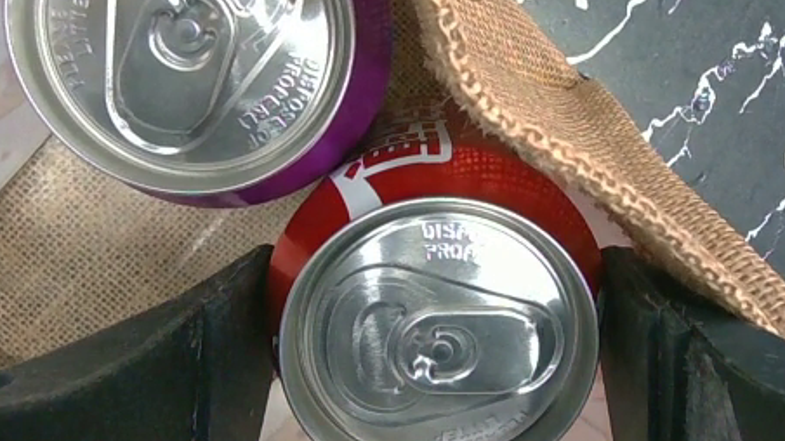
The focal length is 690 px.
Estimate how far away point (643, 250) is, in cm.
12.8
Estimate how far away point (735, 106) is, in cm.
25.8
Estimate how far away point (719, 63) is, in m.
0.25
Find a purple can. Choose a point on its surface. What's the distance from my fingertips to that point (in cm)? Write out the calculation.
Where the fingertips would meet: pixel (445, 258), depth ≈ 14.9 cm
Purple can: pixel (200, 18), depth ≈ 10.8 cm
Ahead = object depth - fingertip depth = 10.8 - 14.9 = -4.1 cm
Right of the fingertips ≈ -3.7 cm
Down from the fingertips ≈ -4.3 cm
Straight-line distance = √(ahead² + right² + down²) = √((-4.1)² + (-3.7)² + (-4.3)²) = 7.0 cm
